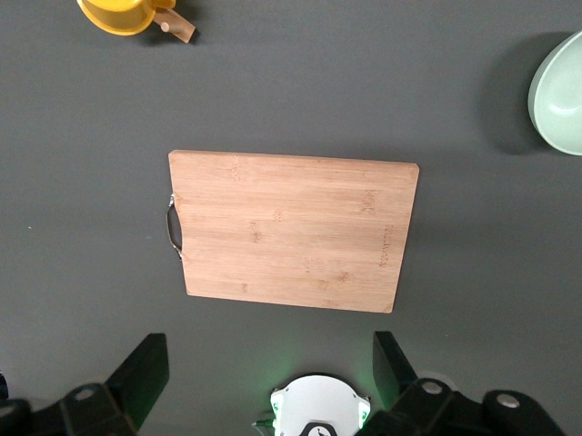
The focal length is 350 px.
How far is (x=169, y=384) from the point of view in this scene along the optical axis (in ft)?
2.265

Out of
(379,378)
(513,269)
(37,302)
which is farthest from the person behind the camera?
(37,302)

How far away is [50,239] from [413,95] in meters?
0.586

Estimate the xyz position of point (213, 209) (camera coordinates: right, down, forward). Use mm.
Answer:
(-114, -18, 501)

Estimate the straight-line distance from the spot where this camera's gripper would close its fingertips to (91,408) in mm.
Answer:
82

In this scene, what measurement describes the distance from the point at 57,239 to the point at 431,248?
583 mm

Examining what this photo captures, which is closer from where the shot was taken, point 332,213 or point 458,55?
point 458,55

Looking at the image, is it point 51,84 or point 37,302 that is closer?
point 51,84

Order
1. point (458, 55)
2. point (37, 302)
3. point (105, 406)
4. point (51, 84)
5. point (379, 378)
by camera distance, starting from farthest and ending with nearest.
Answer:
1. point (37, 302)
2. point (51, 84)
3. point (458, 55)
4. point (379, 378)
5. point (105, 406)

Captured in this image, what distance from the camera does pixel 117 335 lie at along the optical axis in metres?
0.646

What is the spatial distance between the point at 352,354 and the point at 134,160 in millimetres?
469

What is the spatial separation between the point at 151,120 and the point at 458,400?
18.61 inches

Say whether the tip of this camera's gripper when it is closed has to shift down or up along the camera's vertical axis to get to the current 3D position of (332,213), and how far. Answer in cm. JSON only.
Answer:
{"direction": "up", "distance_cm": 7.3}

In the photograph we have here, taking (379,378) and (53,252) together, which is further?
(53,252)

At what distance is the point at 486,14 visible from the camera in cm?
37.9

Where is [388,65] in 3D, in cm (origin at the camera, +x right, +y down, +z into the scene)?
(11.1, -18.3, 41.0)

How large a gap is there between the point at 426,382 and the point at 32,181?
2.004ft

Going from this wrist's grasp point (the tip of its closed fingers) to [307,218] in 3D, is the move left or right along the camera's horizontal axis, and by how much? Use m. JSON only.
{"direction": "right", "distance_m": 0.030}

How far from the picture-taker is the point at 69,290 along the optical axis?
2.002ft

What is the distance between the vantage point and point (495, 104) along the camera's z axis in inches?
16.38

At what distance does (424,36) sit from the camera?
394 millimetres

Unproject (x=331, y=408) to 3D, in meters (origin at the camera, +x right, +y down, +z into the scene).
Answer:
(0.065, 0.320, 0.600)

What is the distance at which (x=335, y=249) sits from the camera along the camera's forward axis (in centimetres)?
50.8

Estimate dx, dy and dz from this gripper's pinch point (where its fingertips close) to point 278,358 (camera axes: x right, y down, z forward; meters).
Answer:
(-0.017, 0.182, 0.465)

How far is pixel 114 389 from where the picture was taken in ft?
0.371

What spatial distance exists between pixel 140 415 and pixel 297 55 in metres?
0.399

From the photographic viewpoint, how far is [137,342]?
2.128 ft
